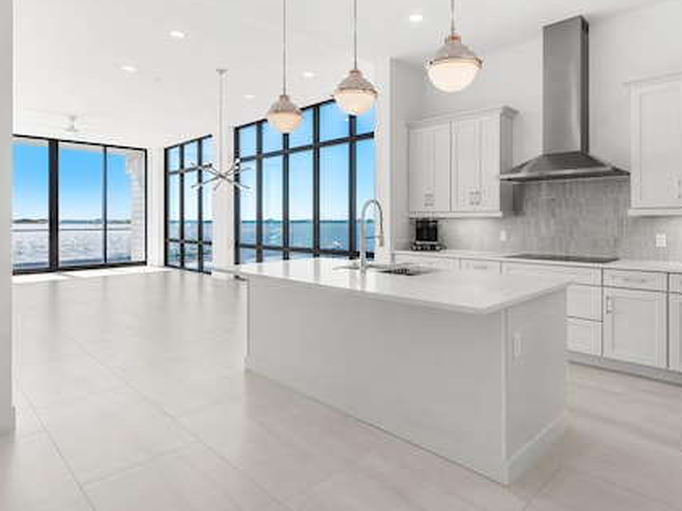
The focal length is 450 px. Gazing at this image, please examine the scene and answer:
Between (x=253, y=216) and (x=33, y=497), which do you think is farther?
(x=253, y=216)

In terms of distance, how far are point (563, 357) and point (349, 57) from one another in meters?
4.01

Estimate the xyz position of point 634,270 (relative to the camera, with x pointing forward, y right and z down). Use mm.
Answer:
(3313, 2254, 107)

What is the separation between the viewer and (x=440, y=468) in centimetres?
228

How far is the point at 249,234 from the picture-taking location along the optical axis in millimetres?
9192

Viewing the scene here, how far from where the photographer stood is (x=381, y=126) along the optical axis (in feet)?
17.0

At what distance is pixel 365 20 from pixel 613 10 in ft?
7.30

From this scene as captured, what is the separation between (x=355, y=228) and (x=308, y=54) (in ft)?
8.65

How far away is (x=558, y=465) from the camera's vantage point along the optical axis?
2.28 m

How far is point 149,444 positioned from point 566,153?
390 centimetres

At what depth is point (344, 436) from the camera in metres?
2.63

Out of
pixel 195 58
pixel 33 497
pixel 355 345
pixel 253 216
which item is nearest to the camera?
pixel 33 497

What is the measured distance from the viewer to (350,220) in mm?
6856

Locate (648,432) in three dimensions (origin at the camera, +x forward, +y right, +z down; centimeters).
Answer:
(257, 180, 103)

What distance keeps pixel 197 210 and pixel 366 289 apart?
29.4 feet

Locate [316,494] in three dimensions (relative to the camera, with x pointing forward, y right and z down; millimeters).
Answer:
(2108, -100, 1072)

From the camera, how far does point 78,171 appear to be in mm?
10544

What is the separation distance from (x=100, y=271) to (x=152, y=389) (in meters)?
8.06

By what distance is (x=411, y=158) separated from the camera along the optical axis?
5251 millimetres

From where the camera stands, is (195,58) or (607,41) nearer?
(607,41)

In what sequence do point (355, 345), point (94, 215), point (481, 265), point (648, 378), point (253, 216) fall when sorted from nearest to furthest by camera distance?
point (355, 345) < point (648, 378) < point (481, 265) < point (253, 216) < point (94, 215)

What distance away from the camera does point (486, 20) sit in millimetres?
4024

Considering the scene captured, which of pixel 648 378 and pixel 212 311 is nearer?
pixel 648 378
